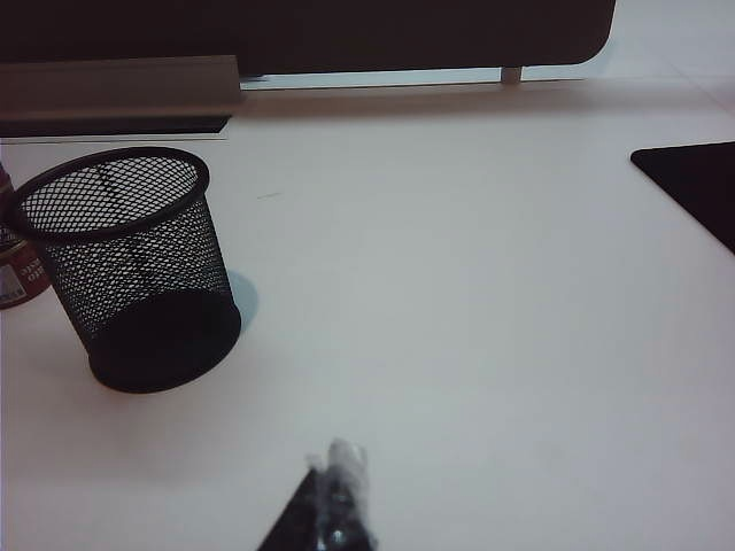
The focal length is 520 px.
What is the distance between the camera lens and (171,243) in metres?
0.246

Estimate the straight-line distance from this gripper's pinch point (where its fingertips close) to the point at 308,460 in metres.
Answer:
0.149

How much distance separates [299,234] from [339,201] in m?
0.056

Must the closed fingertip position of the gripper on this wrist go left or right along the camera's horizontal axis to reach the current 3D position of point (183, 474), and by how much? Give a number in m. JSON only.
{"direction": "left", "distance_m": 0.076}

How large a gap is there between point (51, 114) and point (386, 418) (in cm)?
62.9

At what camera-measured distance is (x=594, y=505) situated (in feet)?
0.696

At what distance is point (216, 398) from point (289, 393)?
38mm

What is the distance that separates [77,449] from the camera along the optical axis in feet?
0.813

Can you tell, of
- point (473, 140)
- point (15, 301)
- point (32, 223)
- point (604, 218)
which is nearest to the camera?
point (32, 223)

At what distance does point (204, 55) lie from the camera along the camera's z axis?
2.060ft

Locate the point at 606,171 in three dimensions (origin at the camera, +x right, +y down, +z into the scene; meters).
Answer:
(0.197, -0.087, 0.444)

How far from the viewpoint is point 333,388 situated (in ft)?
0.882

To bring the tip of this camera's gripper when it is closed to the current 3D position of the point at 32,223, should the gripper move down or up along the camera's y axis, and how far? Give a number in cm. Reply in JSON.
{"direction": "up", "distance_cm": 6.1}

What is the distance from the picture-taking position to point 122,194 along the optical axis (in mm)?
288

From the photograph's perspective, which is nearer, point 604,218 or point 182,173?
point 182,173

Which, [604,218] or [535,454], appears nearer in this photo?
[535,454]

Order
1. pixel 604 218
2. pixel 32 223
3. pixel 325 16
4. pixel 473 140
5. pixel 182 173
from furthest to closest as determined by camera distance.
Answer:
pixel 325 16, pixel 473 140, pixel 604 218, pixel 182 173, pixel 32 223

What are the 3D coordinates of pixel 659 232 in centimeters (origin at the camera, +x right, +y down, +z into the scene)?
(20.0, -2.9, 36.8)

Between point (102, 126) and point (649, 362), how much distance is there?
0.604 m

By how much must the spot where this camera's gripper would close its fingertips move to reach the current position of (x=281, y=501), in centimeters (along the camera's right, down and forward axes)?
(-3.0, 5.9, 12.6)

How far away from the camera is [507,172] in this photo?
0.452 m

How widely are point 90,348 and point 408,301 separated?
17.8 centimetres

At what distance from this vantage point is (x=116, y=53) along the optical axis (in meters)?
0.637

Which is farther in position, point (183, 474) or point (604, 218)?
point (604, 218)

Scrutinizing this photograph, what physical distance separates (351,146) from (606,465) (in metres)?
0.379

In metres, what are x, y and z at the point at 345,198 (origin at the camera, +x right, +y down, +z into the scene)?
(-0.024, -0.063, 0.434)

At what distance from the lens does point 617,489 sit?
0.217 meters
